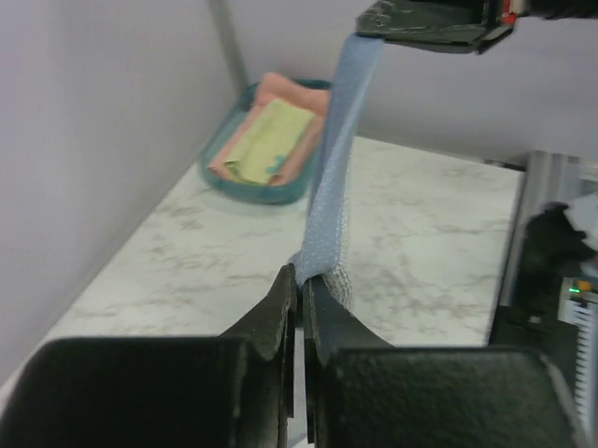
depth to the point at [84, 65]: 61 cm.
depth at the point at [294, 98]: 88 cm.
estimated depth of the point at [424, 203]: 73 cm.
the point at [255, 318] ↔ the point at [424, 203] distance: 69 cm.
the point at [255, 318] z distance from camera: 9 cm.
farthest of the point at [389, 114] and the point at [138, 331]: The point at [389, 114].
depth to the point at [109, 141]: 69 cm.
